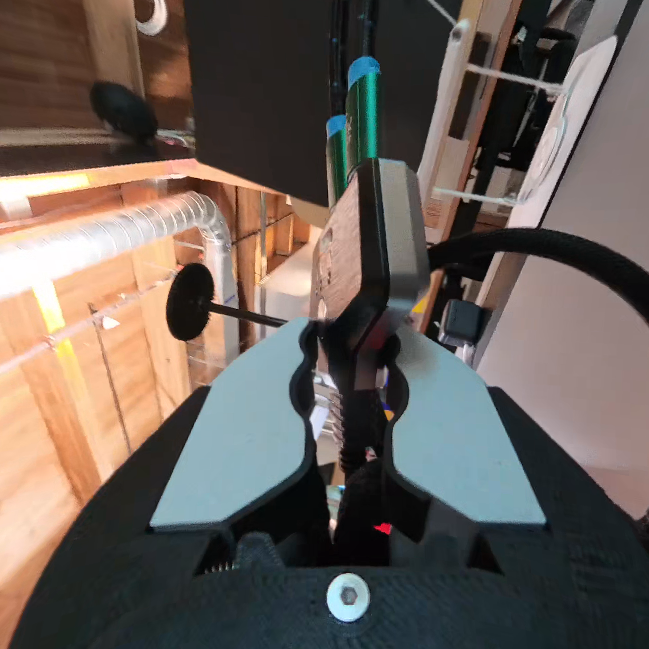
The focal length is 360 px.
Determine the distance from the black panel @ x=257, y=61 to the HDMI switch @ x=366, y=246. Best guess: 0.615m.
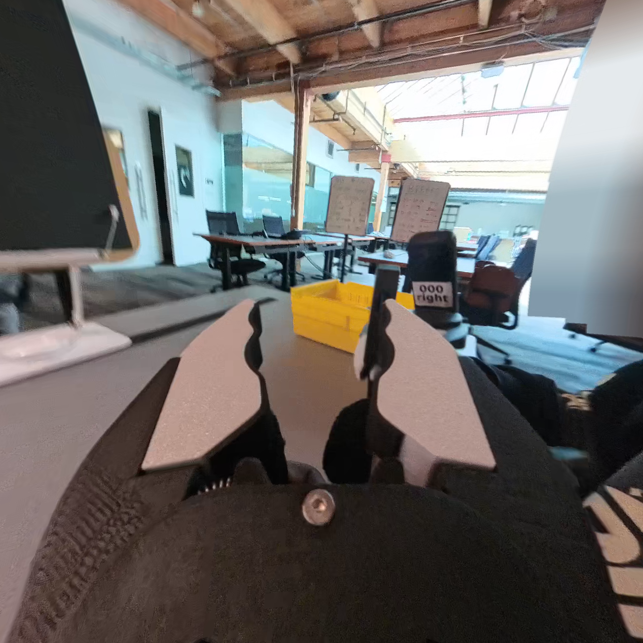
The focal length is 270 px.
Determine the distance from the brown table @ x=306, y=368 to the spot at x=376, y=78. Best guess: 4.791m.
